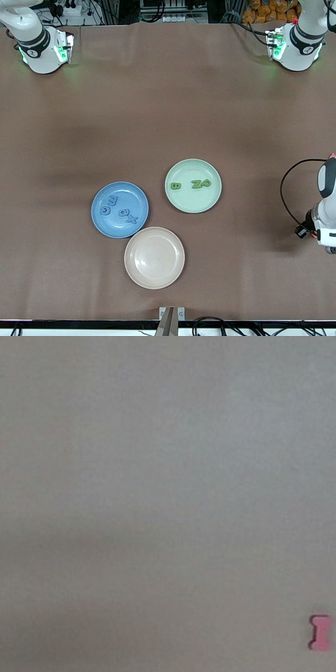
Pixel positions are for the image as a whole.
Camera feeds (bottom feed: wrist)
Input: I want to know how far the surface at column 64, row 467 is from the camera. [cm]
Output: Looks like 58.2 centimetres.
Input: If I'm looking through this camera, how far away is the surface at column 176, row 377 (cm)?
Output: About 57.7 centimetres.
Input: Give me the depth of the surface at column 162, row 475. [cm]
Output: I'd say 58.1 centimetres.
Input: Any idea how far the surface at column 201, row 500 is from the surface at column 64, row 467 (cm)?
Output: roughly 12.7 centimetres
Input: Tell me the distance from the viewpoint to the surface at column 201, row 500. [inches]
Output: Roughly 22.9 inches.
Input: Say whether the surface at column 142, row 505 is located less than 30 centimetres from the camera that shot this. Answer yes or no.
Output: No.
